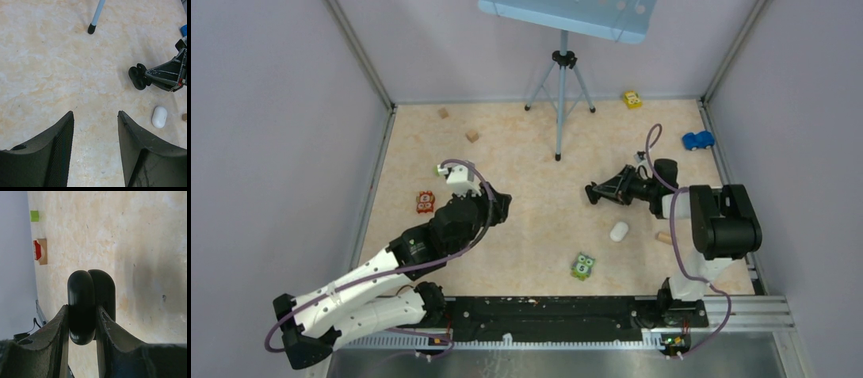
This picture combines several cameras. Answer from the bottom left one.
Not the pixel distance, the real one: how far is the spot at pixel column 63, row 258 from the black charging case located at column 81, row 294? (in millimeters) Roughly is fine.
249 millimetres

For this image, determine the depth of the black charging case located at column 81, row 294. (in millimeters) Roughly is fine.
134 millimetres

Please compute the straight-line distance between the spot at pixel column 38, row 313 and the spot at pixel column 167, row 296. (in millimeters) Roughly is fine.
820 millimetres

